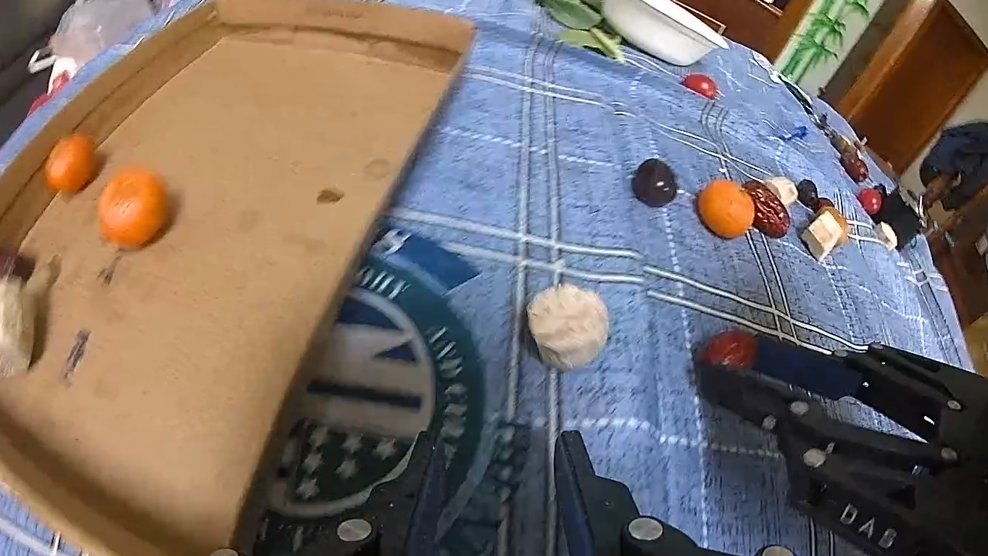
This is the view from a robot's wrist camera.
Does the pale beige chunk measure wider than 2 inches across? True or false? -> false
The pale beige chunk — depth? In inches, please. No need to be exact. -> 6 inches
